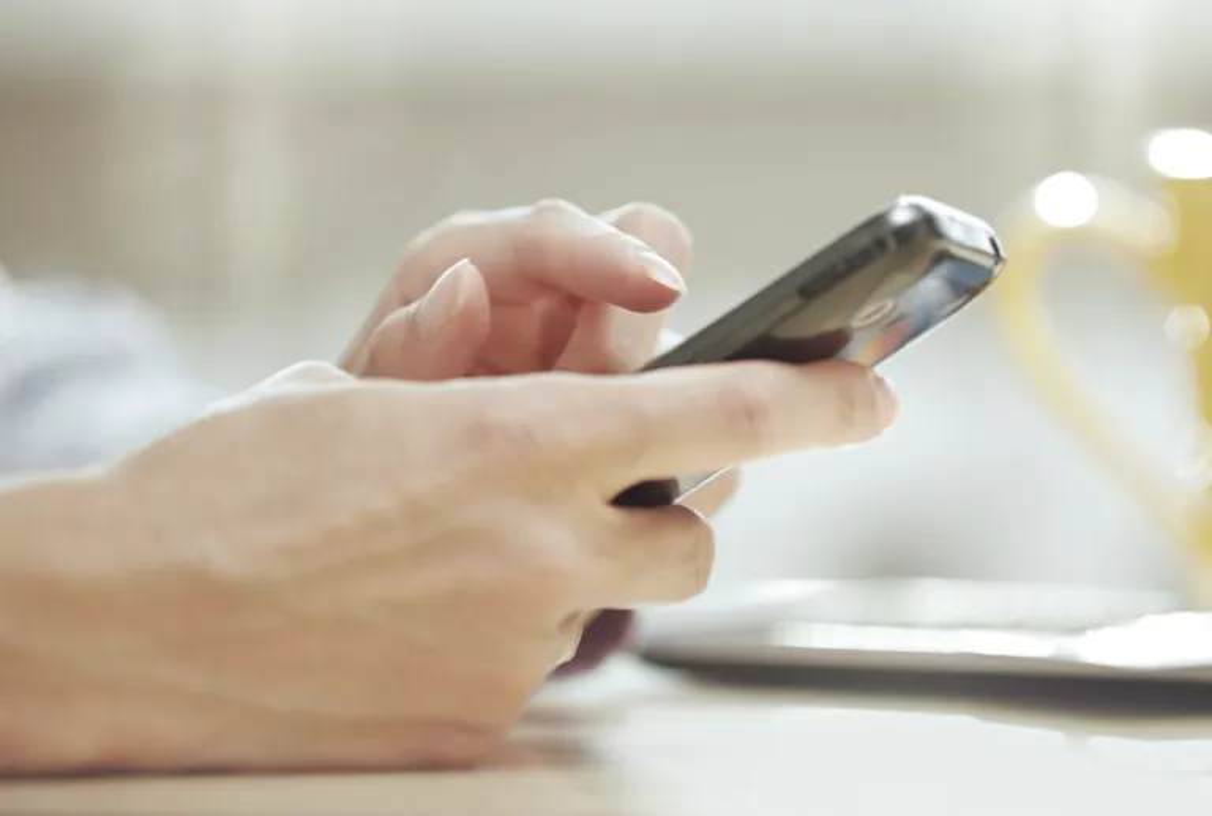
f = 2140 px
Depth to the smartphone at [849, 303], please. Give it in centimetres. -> 48.8
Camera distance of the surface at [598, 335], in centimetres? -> 61.8
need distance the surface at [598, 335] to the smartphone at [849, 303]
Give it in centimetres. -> 14.3
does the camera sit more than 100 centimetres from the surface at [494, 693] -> No
